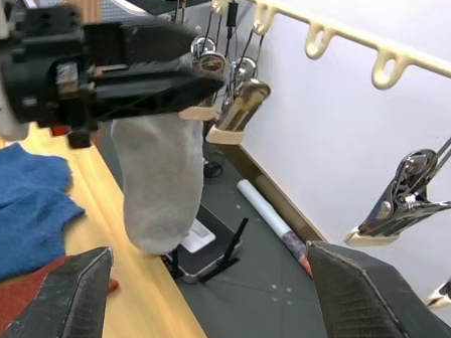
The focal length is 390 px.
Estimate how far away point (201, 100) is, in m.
0.216
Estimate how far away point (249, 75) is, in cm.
23.4
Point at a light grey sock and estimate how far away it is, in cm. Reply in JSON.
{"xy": [160, 146], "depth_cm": 29.2}
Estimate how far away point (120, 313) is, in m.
0.359
